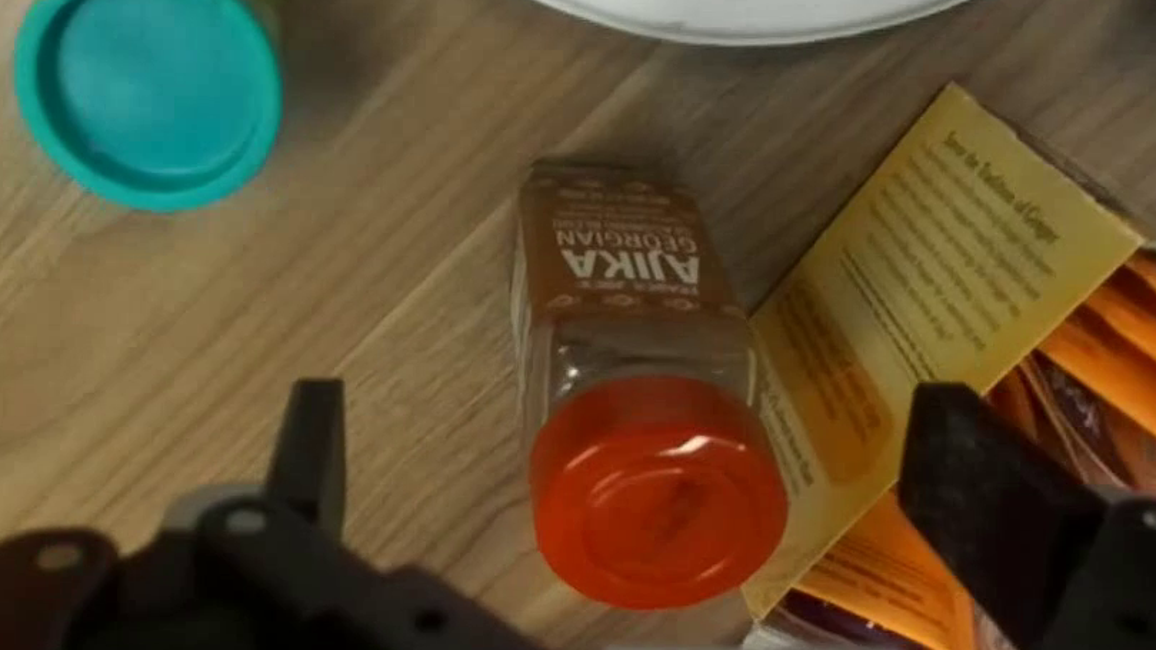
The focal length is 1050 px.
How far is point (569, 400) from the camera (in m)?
0.189
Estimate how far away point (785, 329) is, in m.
0.266
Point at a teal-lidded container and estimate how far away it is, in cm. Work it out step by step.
Pixel: (152, 80)
Endpoints: (16, 93), (280, 70)
Apparent span = sqrt((280 - 16)**2 + (93 - 70)**2) = 265 px
True span ~ 5.1 cm
Depth = focal length * true span / apparent span = 1050 * 5.1 / 265 = 20.2 cm
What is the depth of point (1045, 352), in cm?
20.3
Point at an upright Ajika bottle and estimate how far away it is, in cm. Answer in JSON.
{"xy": [635, 247], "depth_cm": 22.0}
